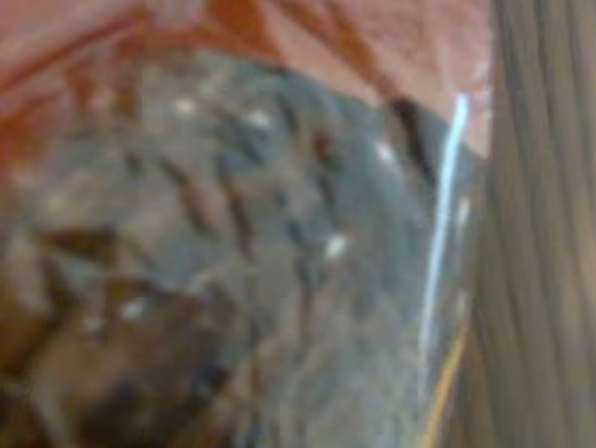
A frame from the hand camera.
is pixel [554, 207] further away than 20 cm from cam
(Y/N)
N.
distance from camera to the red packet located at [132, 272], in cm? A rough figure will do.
~7 cm.
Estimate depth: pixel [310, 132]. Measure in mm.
~79 mm.
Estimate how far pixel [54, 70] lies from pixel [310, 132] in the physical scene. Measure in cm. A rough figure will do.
~3 cm.
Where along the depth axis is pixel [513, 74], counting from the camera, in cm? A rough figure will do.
~10 cm.
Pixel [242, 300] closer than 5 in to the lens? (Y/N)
Y.
